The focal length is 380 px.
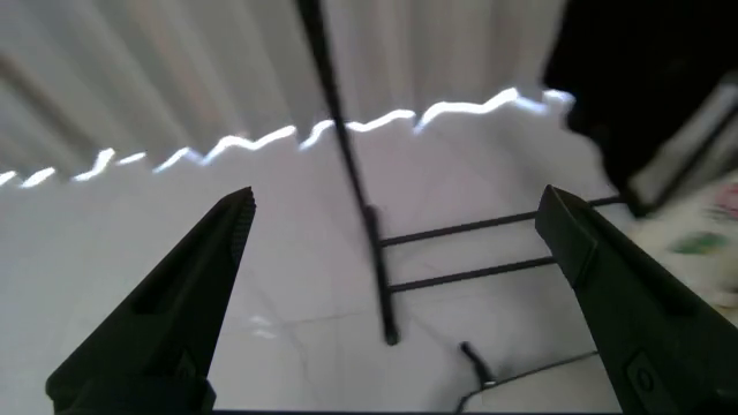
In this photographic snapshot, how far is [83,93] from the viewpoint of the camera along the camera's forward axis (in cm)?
113.4

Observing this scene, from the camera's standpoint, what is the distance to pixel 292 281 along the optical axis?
1.050 meters

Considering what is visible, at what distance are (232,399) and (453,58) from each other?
1.177 metres

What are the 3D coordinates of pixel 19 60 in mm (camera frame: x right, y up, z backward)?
(-964, 410, -1034)

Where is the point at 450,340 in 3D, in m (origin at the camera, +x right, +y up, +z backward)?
(0.203, -0.322, -0.910)

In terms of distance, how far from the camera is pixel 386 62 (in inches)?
47.93

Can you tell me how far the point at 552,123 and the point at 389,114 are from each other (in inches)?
21.76

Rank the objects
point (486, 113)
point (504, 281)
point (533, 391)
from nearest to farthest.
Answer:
point (533, 391), point (504, 281), point (486, 113)

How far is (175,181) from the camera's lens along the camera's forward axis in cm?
131.3

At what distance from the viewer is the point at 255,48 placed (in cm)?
110.3

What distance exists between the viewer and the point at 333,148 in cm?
130.5

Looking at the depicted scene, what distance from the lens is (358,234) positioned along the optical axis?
110.8cm

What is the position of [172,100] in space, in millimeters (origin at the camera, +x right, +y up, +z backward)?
(-622, 344, -1197)

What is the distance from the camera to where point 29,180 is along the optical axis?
139.1 cm

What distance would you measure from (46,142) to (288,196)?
0.861 meters

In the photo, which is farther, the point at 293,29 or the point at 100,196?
the point at 100,196

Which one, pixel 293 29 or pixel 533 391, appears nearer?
pixel 533 391

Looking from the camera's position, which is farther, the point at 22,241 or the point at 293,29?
the point at 22,241

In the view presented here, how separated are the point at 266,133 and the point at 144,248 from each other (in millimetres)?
551

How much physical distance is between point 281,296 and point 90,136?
931 mm

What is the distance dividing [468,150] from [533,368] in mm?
676

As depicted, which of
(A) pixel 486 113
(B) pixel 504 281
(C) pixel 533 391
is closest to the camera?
(C) pixel 533 391

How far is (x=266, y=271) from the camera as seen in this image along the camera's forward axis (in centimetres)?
108.0
